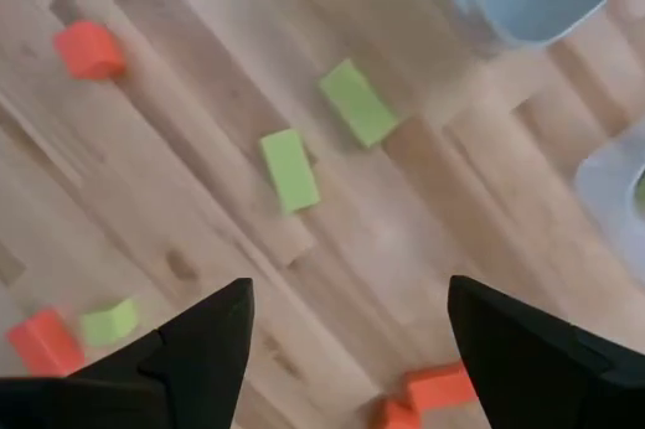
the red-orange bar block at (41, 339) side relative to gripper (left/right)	left
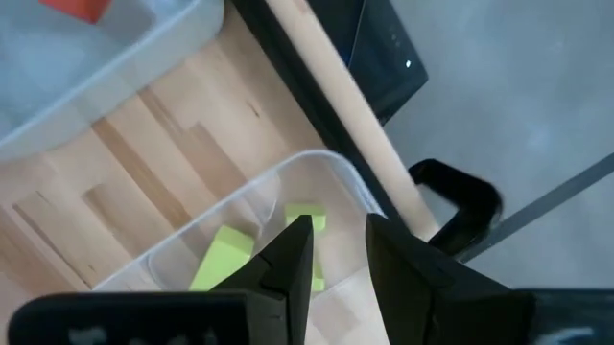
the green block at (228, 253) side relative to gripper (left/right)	left
